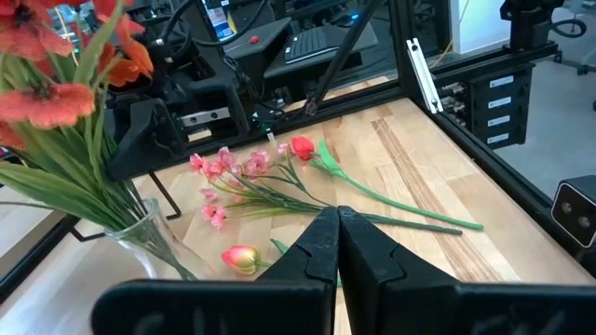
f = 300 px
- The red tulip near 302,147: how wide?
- 41 millimetres
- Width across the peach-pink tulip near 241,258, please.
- 30 millimetres
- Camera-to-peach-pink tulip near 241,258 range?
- 338 millimetres
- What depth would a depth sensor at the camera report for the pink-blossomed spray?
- 475 millimetres
